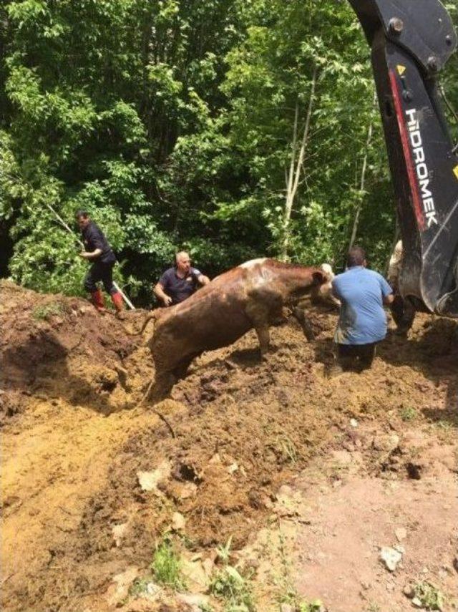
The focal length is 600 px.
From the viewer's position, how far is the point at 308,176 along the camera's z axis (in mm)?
14492

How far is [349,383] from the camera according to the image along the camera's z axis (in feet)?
22.4

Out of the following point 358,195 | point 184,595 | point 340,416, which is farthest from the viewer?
point 358,195

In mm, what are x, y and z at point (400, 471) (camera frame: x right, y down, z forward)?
(1488, 1435, 5215)

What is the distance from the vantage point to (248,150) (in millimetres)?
15867

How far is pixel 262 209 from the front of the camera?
1515 cm

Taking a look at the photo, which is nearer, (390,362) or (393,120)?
(393,120)

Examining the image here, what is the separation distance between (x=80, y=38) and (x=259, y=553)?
15.5 meters

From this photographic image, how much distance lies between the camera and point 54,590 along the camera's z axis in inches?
165

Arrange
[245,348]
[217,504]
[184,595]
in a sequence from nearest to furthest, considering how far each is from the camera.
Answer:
[184,595] → [217,504] → [245,348]

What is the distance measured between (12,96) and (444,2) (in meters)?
9.95

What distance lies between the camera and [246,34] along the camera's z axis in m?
18.6

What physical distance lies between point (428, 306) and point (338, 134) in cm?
893

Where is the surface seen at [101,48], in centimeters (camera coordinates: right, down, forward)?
(-359, -728, 1698)

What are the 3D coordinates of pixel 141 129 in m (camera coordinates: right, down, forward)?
(-2.46, -4.96, 16.86)

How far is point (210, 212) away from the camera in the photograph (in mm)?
18266

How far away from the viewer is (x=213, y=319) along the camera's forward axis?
7.89m

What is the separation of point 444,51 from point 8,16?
14.6m

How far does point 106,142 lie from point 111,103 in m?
1.22

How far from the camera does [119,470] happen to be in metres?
5.71

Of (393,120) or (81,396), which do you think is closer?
(393,120)

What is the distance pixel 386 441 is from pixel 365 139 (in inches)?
391
